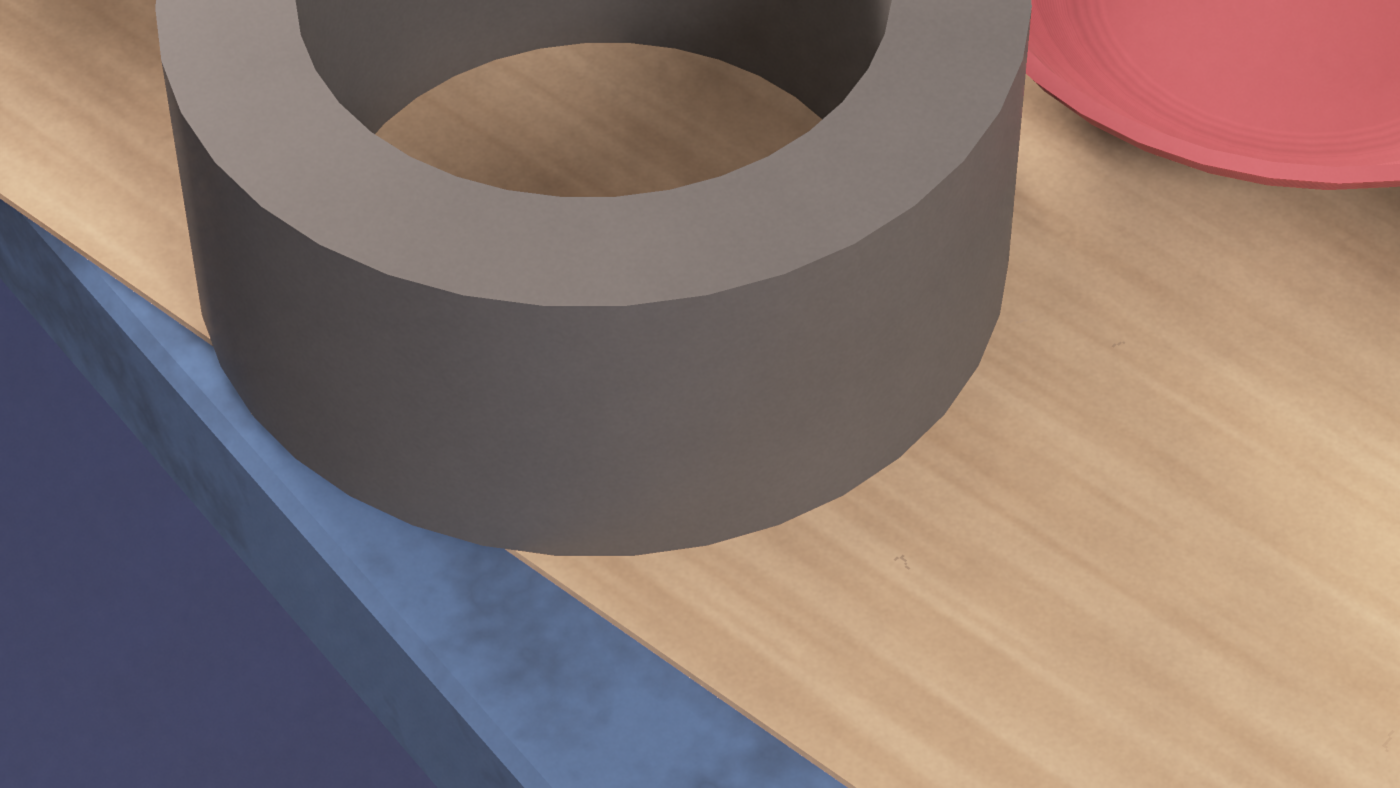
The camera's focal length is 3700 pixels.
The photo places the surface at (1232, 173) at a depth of 0.491 meters.
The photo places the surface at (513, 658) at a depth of 0.463 meters.
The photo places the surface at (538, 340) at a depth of 0.440 meters.
